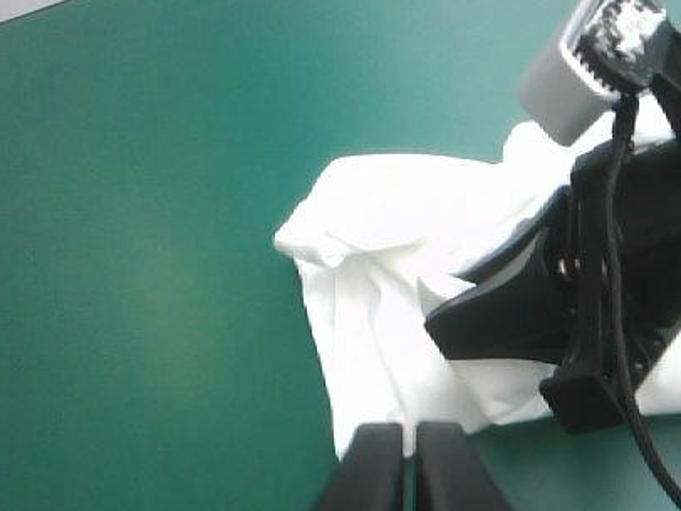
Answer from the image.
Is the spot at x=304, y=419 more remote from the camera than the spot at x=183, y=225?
no
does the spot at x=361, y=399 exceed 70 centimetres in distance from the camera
no
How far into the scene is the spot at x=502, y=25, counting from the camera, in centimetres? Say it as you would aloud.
fifty-two centimetres
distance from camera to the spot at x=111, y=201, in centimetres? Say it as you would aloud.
fifty-five centimetres
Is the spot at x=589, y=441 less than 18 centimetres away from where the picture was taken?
no
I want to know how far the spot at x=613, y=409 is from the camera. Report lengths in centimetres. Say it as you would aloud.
twenty-eight centimetres
